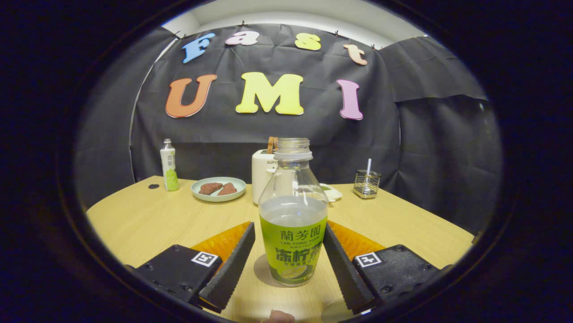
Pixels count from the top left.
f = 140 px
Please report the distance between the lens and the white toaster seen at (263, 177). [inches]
Approx. 15.1 in.
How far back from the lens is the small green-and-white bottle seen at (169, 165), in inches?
Approx. 15.8 in.
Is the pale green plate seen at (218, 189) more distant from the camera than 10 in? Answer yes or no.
Yes.
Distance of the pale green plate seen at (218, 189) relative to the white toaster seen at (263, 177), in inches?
Approx. 9.9 in.
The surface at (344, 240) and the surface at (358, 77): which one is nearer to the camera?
The surface at (344, 240).
